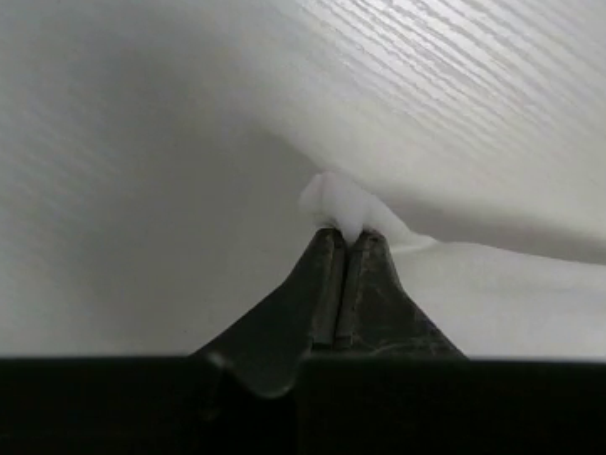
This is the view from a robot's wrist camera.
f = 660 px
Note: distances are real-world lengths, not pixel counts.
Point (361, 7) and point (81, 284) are 11 cm apart.
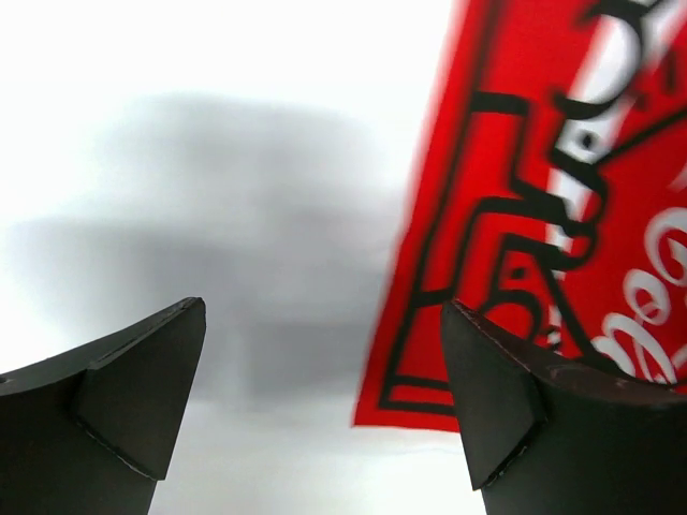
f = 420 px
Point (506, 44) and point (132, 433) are 17 cm apart.
